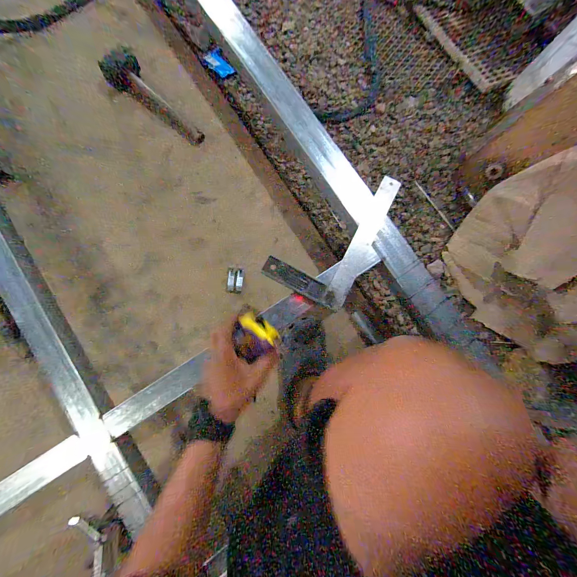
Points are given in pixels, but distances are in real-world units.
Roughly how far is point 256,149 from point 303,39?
0.465m

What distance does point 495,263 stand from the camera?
71.1 cm

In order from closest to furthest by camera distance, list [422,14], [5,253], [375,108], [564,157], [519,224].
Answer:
[5,253] → [564,157] → [519,224] → [375,108] → [422,14]

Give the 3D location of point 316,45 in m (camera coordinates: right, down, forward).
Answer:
(0.096, -0.831, 0.861)

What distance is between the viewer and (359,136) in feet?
2.700

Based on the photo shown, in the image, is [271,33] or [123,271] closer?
[123,271]

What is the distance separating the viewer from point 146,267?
64.9 centimetres

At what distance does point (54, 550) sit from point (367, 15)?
1716 millimetres

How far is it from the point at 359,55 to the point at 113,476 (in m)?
1.335

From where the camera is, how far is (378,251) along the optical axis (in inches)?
22.32

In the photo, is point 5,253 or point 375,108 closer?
point 5,253

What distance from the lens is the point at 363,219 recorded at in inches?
22.61

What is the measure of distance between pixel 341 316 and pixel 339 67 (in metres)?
0.872

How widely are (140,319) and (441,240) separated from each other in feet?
2.901

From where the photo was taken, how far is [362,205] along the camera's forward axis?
1.913ft

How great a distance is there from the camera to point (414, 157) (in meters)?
0.805

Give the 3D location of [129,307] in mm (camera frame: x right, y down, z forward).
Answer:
(-394, 48, 623)

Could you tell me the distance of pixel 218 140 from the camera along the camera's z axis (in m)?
0.742

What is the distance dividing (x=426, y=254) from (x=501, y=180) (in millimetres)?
266

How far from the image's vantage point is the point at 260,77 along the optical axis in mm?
607

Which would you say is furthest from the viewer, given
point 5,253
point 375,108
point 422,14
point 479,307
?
point 422,14

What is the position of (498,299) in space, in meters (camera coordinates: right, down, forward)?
(0.597, 0.031, 0.717)
